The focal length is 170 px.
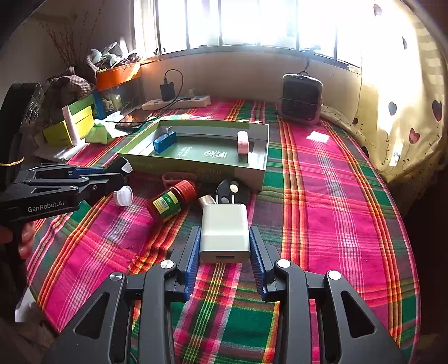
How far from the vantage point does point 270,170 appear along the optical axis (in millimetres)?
258

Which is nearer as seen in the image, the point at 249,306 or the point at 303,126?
the point at 249,306

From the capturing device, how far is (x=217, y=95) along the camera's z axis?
1.998 feet

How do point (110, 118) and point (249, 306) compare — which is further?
point (110, 118)

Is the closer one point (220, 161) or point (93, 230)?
point (93, 230)

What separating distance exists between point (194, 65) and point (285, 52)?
1.135ft

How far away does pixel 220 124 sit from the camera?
329 millimetres

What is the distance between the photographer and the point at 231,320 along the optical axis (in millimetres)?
114

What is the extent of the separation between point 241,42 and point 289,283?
710 mm

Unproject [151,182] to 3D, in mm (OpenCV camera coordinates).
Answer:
(-109, -9, 250)

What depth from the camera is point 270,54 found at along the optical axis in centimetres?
45.1

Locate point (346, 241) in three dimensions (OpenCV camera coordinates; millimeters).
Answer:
(147, 63, 159)

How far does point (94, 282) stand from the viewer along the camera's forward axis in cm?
12.9

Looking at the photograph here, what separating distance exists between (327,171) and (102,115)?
833 mm

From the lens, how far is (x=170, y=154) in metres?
0.303

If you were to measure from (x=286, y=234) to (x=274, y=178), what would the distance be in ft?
0.319

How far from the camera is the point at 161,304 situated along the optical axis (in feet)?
0.165
